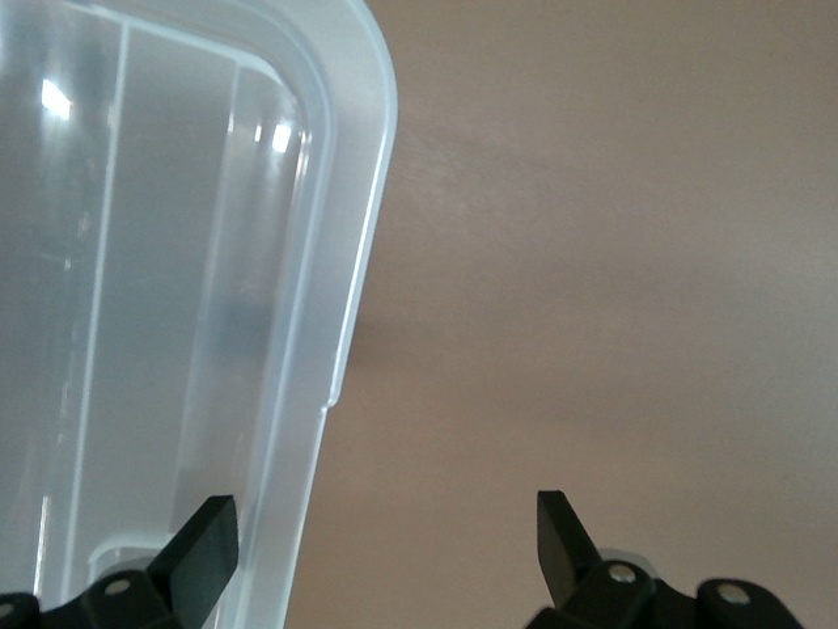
Compute the x-y correction (gripper frame, no approach) needed to point the gripper at the lid at [327, 341]. Report lengths in meters. That's 0.022 m to the left and 0.049 m up.
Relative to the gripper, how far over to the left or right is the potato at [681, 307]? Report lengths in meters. I don't see a potato.
